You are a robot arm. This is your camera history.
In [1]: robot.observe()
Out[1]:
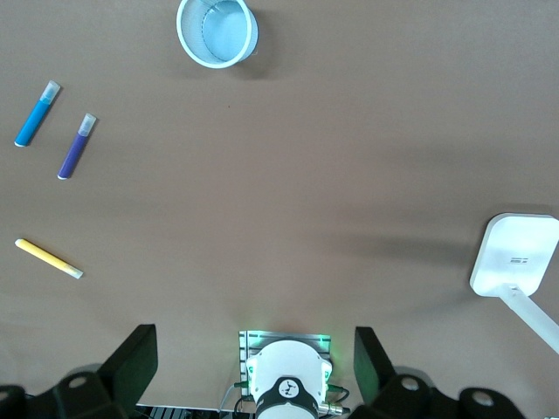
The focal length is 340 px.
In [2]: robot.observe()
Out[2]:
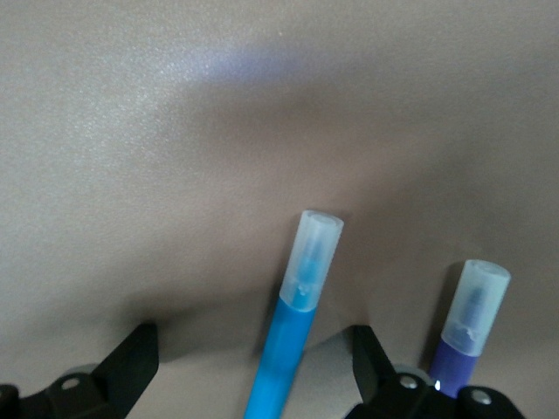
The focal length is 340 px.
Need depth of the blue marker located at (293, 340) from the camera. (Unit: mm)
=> around 132 millimeters
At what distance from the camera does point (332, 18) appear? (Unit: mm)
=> around 109 millimeters
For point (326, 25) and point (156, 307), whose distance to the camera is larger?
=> point (156, 307)
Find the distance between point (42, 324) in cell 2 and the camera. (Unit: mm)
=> around 141 millimeters
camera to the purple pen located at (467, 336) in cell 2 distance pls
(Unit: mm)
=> around 131 millimeters
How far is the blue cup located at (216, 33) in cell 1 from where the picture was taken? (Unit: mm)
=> around 483 millimeters
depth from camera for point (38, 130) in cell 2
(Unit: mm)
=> around 118 millimeters
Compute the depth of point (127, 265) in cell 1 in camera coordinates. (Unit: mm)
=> around 667 millimeters
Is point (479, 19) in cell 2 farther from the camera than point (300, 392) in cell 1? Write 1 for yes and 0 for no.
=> 0
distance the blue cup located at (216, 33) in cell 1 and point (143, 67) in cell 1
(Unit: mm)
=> around 125 millimeters
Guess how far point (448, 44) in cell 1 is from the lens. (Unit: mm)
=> around 477 millimeters
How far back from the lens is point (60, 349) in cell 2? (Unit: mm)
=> around 144 millimeters
